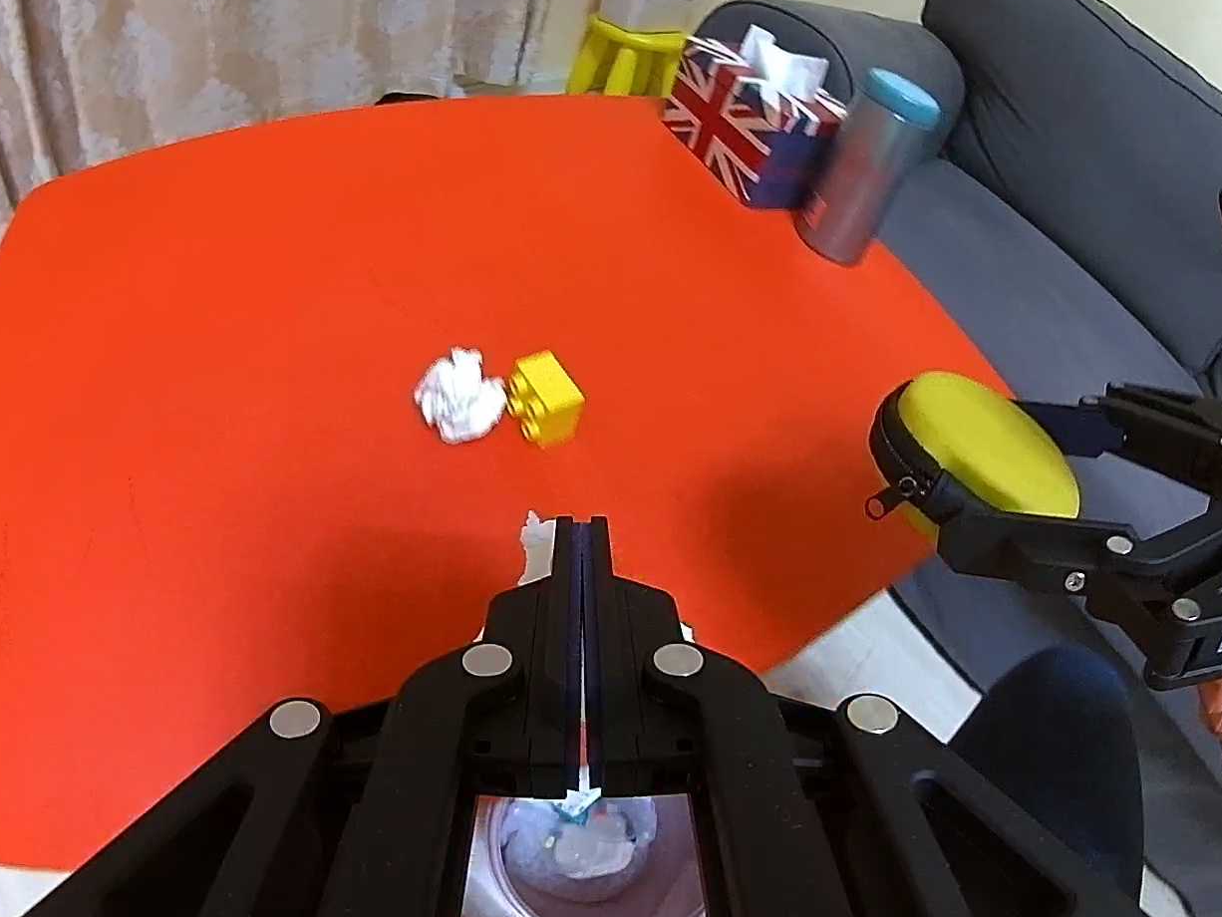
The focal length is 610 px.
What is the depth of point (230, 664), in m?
0.20
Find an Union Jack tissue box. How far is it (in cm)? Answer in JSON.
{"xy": [751, 126], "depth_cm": 46.7}
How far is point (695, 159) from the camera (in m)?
0.54
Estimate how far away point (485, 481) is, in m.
0.28
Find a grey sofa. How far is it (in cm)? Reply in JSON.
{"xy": [1074, 131], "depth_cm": 68.5}
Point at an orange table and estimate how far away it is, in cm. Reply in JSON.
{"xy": [227, 330], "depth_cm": 30.8}
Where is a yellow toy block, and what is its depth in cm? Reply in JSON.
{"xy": [543, 400], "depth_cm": 28.3}
